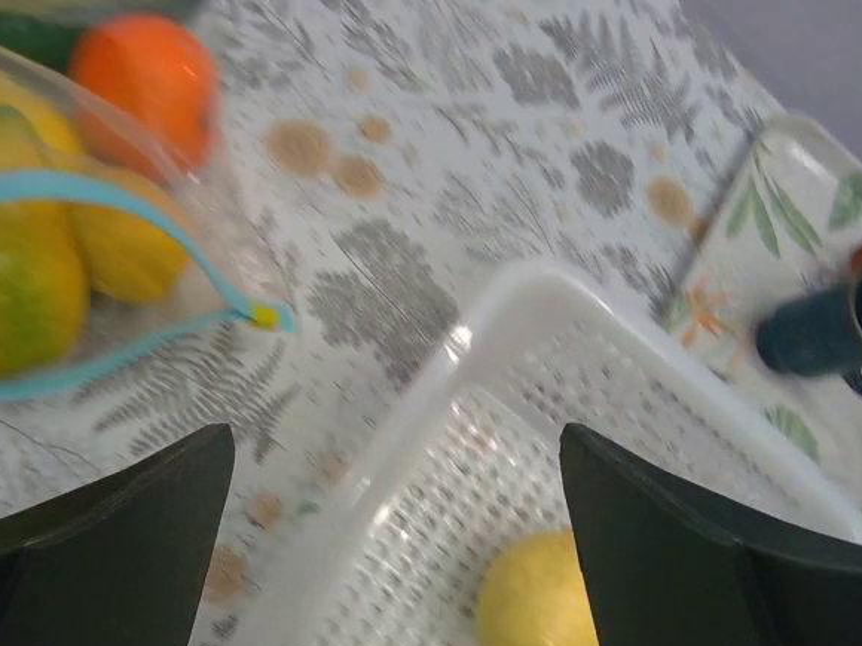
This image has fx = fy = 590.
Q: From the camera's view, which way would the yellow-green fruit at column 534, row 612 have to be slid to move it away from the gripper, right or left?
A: right
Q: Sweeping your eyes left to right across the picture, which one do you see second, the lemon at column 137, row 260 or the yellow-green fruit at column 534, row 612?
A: the yellow-green fruit
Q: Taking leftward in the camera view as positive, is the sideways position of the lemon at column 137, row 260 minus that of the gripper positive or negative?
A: positive
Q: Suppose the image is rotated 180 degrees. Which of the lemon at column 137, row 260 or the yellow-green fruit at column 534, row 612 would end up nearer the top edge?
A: the yellow-green fruit
